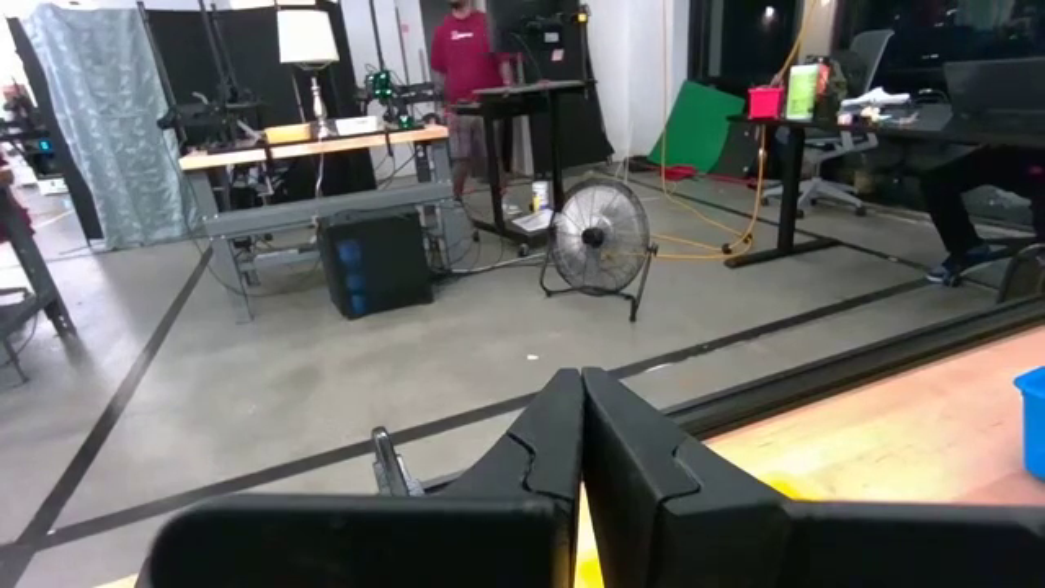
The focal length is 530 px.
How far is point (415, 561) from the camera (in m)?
0.036
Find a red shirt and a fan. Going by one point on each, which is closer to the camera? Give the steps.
Red shirt: at (466, 62), depth: about 298.1 cm
Fan: at (600, 245), depth: about 232.1 cm
Comparison: 232.1 < 298.1
Closer: fan
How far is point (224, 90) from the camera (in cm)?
248.8
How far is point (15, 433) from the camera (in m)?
1.897
